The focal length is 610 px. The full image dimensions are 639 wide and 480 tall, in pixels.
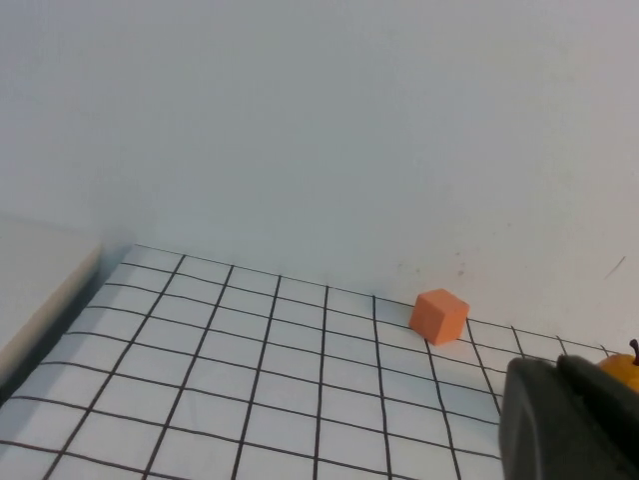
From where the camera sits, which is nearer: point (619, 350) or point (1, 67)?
point (1, 67)

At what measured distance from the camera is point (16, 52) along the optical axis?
1.640 feet

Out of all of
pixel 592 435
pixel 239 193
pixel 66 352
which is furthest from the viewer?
pixel 239 193

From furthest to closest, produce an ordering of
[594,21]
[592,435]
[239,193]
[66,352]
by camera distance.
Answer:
1. [239,193]
2. [594,21]
3. [66,352]
4. [592,435]

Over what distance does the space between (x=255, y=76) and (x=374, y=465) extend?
0.314 meters

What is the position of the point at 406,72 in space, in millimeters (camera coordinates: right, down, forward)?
(69, -141, 497)

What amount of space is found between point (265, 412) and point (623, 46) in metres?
0.393

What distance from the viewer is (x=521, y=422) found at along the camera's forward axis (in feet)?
0.338

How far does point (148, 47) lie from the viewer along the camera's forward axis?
49.5 centimetres

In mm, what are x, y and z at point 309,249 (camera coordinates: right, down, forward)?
(-12, 3, 572)

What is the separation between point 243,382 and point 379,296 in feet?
0.669

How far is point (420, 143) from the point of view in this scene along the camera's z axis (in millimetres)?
523

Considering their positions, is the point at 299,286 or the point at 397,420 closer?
the point at 397,420

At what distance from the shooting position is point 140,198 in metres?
0.554

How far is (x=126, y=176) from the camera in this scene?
545mm

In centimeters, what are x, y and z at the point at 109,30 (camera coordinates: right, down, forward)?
(-17.0, -17.2, 49.1)

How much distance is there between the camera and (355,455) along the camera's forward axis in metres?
0.386

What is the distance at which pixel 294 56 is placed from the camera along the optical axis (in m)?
0.494

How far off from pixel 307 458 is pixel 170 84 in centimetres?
31.8

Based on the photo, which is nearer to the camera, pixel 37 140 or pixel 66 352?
pixel 66 352

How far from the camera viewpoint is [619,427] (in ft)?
0.299

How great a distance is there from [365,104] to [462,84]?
80mm

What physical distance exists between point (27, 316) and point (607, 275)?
19.56 inches
